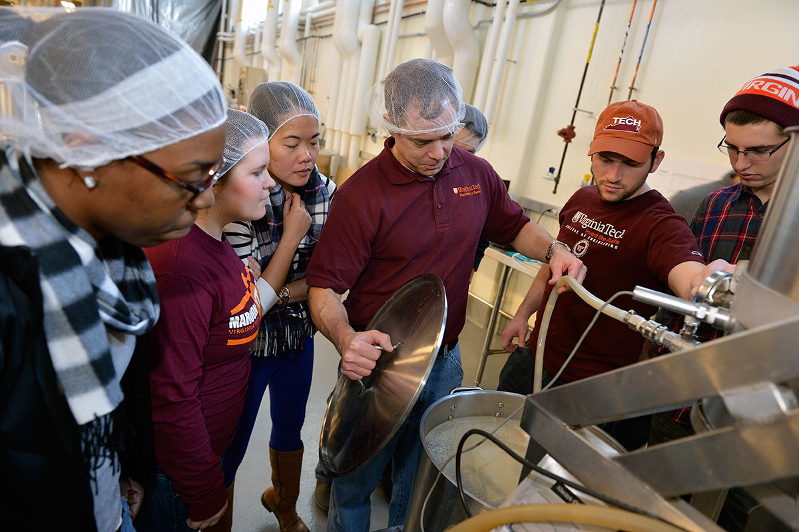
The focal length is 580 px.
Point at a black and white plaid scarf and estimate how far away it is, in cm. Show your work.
Location: (267, 238)
Edge pixels: (278, 356), (315, 166)
Size in the image = sqrt((315 - 278)**2 + (356 - 166)**2) = 194 px
Physical size ~ 60.0 cm
Distance = focal length * physical size / size in the image = 580 * 60.0 / 194 = 179.4 cm
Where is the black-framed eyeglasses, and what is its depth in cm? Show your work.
Location: (178, 180)
Edge pixels: (128, 158), (216, 181)
Size in the image = sqrt((216 - 128)**2 + (181 - 158)**2) = 91 px
Physical size ~ 13.7 cm
Distance = focal length * physical size / size in the image = 580 * 13.7 / 91 = 87.3 cm
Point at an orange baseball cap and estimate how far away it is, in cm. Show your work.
Location: (628, 130)
Edge pixels: (594, 136), (662, 124)
Size in the image = sqrt((662 - 594)**2 + (136 - 124)**2) = 69 px
Physical size ~ 19.5 cm
Distance = focal length * physical size / size in the image = 580 * 19.5 / 69 = 163.9 cm
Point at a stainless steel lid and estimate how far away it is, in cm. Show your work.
Location: (389, 378)
Edge pixels: (331, 475), (439, 279)
Size in the image = sqrt((439 - 331)**2 + (475 - 279)**2) = 224 px
Physical size ~ 49.7 cm
Distance = focal length * physical size / size in the image = 580 * 49.7 / 224 = 128.7 cm
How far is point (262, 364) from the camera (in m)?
1.770
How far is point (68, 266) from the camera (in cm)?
81.0
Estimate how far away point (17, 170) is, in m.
0.782
